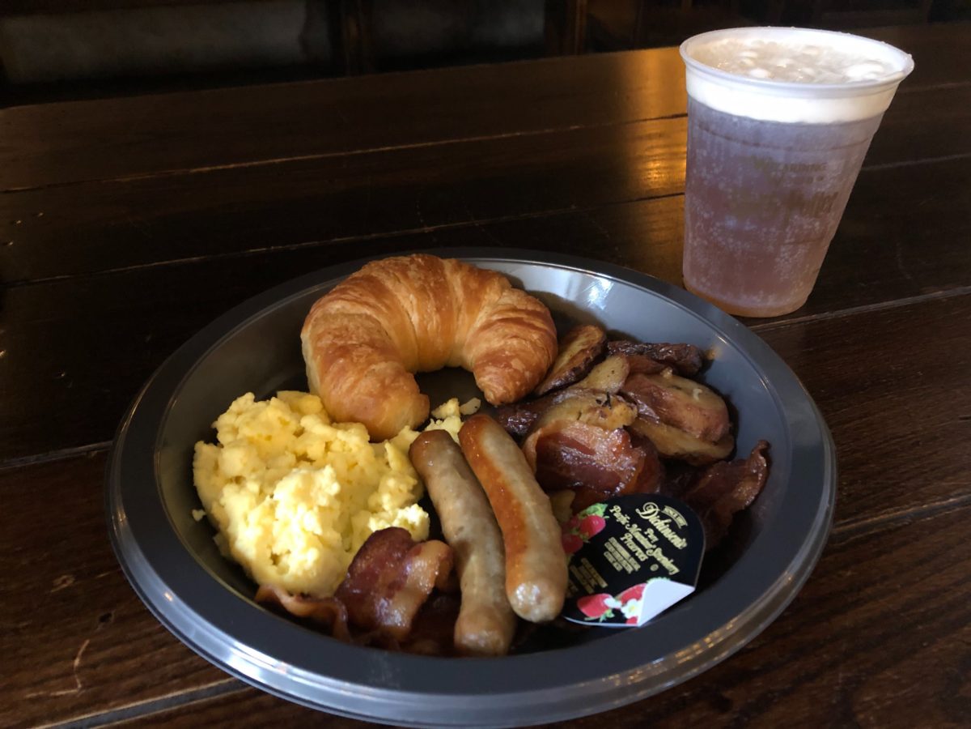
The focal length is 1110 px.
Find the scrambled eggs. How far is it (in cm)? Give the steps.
Pixel: (307, 488)
Edges: (200, 497), (456, 437)
Span in pixels = sqrt((456 - 200)**2 + (497 - 437)**2) = 263 px
Physical span ~ 8.9 cm
Distance from the camera = focal length * physical span / span in pixels = 1110 * 8.9 / 263 = 37.6 cm
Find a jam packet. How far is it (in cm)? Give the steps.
Pixel: (630, 559)
Edges: (563, 607), (696, 514)
Span in pixels = sqrt((696 - 563)**2 + (607 - 514)**2) = 162 px
Physical span ~ 5.1 cm
Distance from the camera = focal length * physical span / span in pixels = 1110 * 5.1 / 162 = 34.9 cm
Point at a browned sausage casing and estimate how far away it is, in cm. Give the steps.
Pixel: (467, 543)
Edges: (436, 431), (498, 654)
Span in pixels = sqrt((498 - 436)**2 + (654 - 431)**2) = 231 px
Physical span ~ 7.4 cm
Distance from the camera = focal length * physical span / span in pixels = 1110 * 7.4 / 231 = 35.6 cm
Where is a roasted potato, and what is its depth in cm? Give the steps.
Pixel: (588, 409)
Edges: (544, 410), (636, 409)
Span in pixels = sqrt((636 - 544)**2 + (410 - 409)**2) = 92 px
Physical span ~ 3.3 cm
Distance from the camera = focal length * physical span / span in pixels = 1110 * 3.3 / 92 = 39.8 cm
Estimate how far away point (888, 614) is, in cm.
33.6
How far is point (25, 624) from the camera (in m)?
0.34
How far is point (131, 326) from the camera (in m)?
0.47
